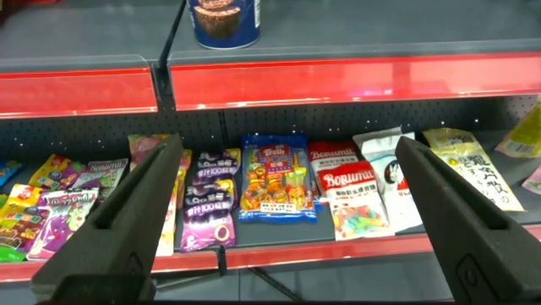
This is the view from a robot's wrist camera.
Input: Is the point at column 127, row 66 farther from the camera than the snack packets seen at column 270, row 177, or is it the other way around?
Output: The snack packets seen at column 270, row 177 is deeper.
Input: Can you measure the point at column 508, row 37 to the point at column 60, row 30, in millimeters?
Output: Just about 454 mm.
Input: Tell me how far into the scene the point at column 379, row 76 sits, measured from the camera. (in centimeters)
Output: 25.9 cm, roughly.
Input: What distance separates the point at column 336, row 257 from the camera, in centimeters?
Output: I'd say 56.7 cm.
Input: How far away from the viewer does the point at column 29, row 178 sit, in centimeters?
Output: Roughly 68.7 cm from the viewpoint.
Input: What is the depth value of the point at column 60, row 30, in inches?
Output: It's about 11.6 in away.
